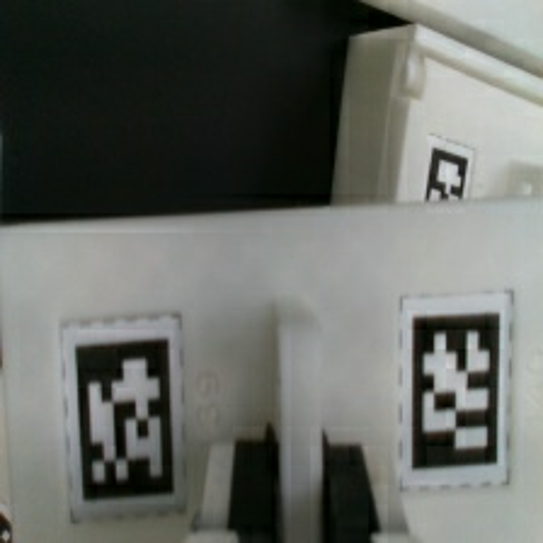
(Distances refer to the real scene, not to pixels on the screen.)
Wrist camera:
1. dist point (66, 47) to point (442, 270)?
158 mm
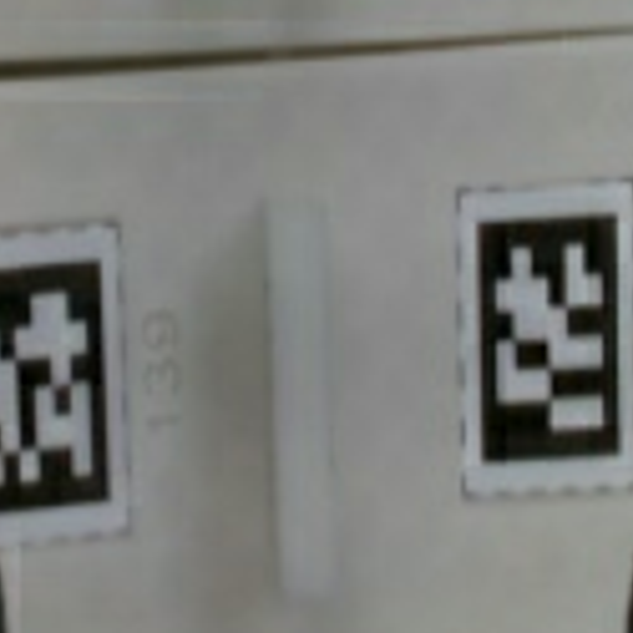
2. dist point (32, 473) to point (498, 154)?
71 mm
